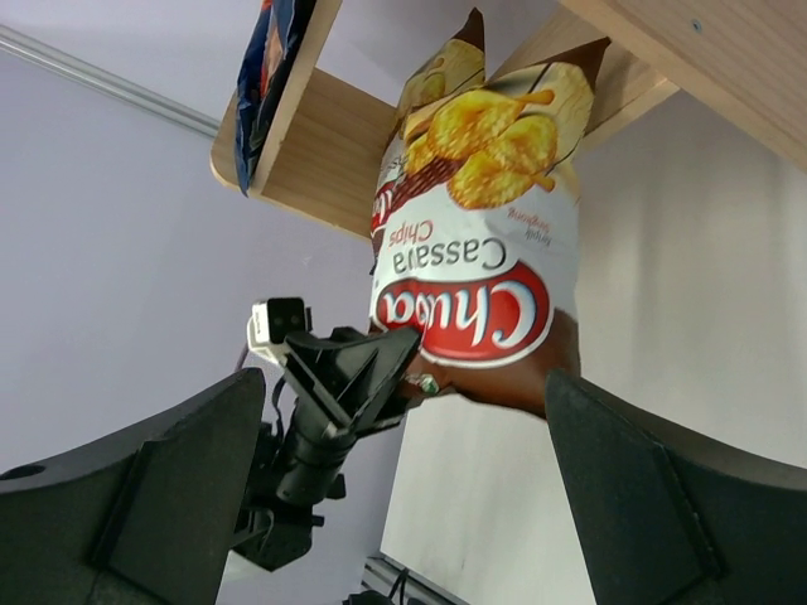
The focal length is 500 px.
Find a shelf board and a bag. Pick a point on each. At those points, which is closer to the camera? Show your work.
Shelf board: pixel (735, 53), depth ≈ 32.0 cm
Bag: pixel (477, 248), depth ≈ 28.9 cm
Comparison: 28.9 < 32.0
Closer to the camera: bag
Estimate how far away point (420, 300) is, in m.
0.32
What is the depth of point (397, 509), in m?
0.92
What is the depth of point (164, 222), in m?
0.91
